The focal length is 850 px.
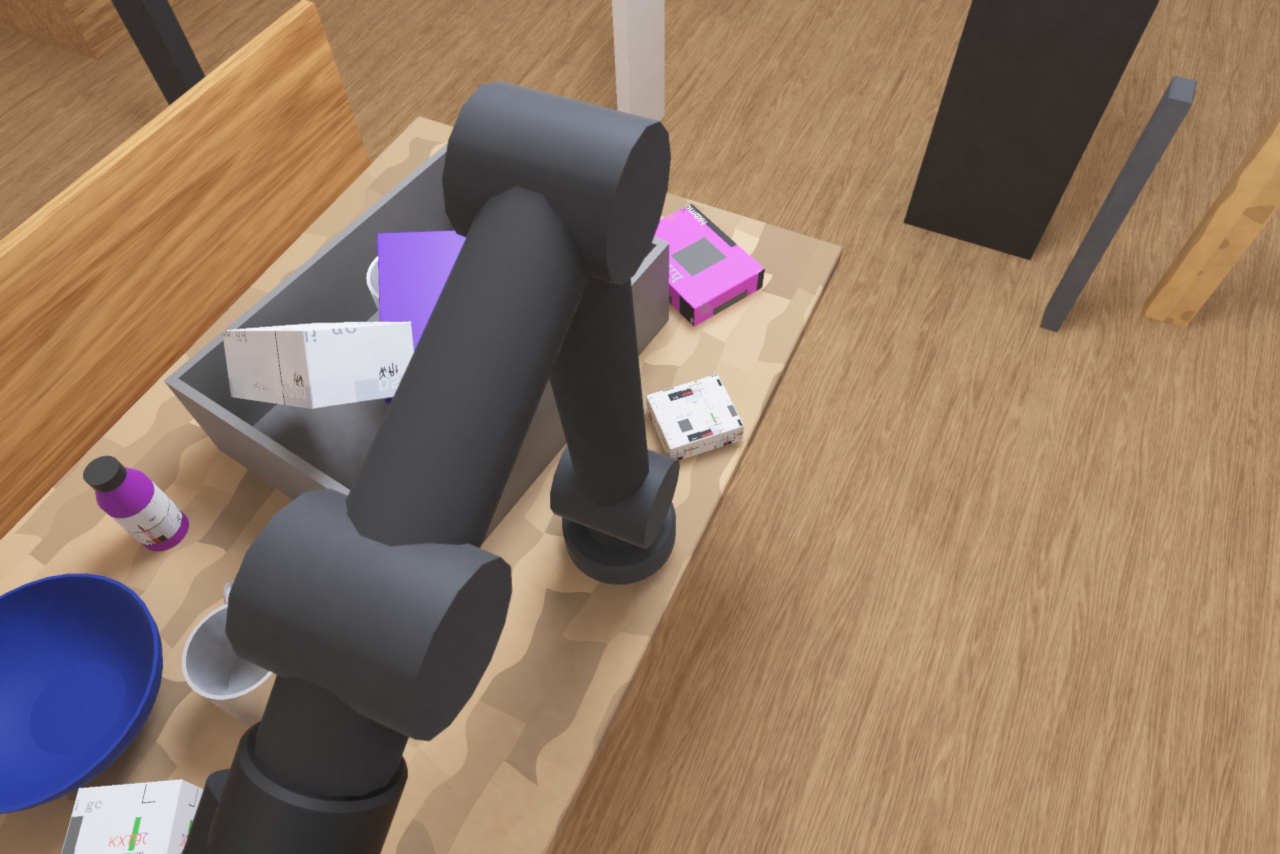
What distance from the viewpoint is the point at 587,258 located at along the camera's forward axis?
16.12 inches

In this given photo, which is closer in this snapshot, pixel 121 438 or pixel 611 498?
pixel 611 498

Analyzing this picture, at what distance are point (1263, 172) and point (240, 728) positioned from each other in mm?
1827

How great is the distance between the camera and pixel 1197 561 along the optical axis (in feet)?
5.118

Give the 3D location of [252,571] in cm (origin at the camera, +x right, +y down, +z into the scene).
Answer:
(-15.6, 5.8, 34.3)

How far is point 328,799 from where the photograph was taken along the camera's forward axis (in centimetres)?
34.9

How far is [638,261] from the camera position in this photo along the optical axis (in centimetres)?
45.1

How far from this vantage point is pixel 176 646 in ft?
2.524

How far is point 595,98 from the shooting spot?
2370mm

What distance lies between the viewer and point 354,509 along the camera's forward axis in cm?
36.0

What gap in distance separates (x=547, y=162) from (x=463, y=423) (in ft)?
0.421

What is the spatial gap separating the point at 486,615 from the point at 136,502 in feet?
1.787

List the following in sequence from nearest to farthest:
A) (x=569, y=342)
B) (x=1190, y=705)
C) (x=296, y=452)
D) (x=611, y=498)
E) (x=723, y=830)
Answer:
(x=569, y=342) < (x=611, y=498) < (x=296, y=452) < (x=723, y=830) < (x=1190, y=705)

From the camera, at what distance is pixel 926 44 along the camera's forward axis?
2477mm

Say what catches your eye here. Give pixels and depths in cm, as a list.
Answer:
- bottle [136, 504]: 76.1 cm
- bowl [71, 683]: 74.9 cm

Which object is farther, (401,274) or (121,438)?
(121,438)

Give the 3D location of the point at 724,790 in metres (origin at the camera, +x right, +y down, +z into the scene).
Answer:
(0.135, 0.581, 1.360)

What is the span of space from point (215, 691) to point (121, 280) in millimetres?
561
